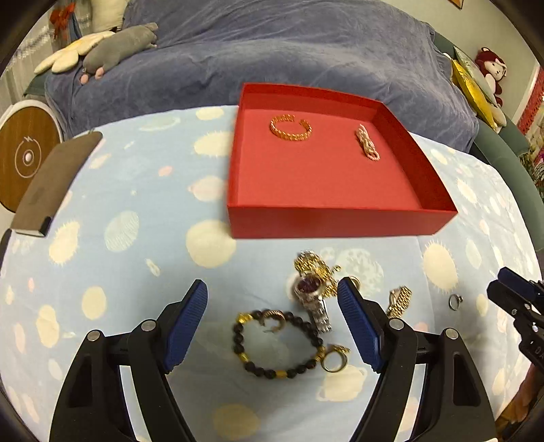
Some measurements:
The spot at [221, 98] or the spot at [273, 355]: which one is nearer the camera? The spot at [273, 355] is the nearer one.
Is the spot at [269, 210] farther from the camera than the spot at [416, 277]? no
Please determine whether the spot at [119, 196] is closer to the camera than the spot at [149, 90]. yes
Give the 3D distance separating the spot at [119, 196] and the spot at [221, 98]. Estimated: 60.8 cm.
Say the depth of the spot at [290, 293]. Roughly 16.4 cm from the viewpoint.
